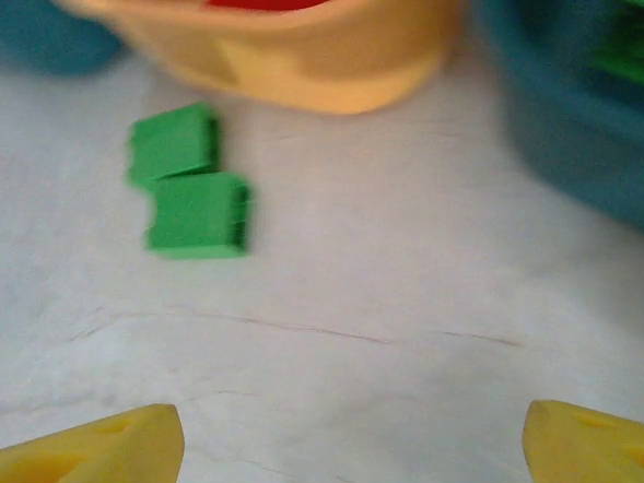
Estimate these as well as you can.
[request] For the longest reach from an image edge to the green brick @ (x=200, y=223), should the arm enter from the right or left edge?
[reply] Right.
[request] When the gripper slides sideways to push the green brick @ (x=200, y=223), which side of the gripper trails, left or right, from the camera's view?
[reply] Right.
